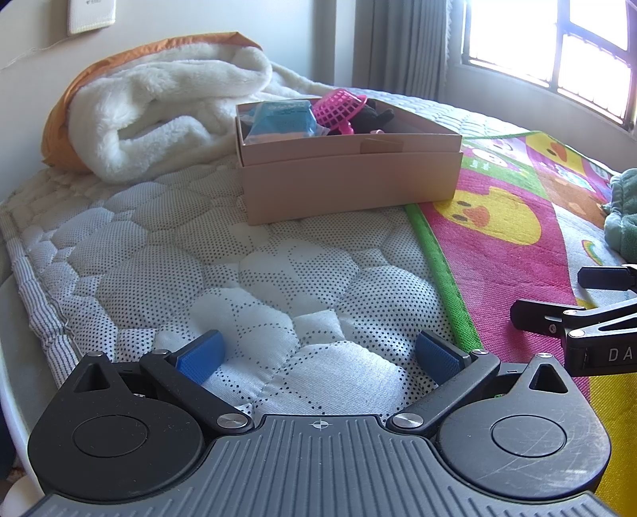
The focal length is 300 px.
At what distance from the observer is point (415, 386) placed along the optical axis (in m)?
0.123

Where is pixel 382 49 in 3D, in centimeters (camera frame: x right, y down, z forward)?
(43.8, -146.9, 163.7)

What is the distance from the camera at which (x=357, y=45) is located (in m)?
1.566

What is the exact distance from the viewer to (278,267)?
189 millimetres

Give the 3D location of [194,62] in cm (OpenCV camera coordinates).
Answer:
(-18.1, -28.9, 33.0)

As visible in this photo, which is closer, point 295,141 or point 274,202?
point 295,141

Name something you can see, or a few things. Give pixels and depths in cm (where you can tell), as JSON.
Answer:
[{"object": "beige cardboard box", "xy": [350, 179], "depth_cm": 23.0}, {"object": "cartoon play mat", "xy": [517, 238], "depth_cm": 21.9}, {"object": "pink plastic basket", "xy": [339, 105], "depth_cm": 31.1}, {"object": "green towel", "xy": [625, 214]}, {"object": "white fleece blanket", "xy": [159, 107], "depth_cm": 30.8}, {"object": "blue packet", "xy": [280, 119], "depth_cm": 27.1}]

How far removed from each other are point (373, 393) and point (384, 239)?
13.3 centimetres

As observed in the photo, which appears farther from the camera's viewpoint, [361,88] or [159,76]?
[361,88]

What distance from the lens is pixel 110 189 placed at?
0.939 feet

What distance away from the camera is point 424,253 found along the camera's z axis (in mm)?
206

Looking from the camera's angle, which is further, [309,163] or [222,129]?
[222,129]

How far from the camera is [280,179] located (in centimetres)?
21.4

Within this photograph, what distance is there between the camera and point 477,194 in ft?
0.942

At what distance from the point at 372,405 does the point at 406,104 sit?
100.1 cm

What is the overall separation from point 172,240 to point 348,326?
14.8 centimetres

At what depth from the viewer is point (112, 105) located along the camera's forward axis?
0.241m

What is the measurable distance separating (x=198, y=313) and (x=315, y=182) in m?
0.131
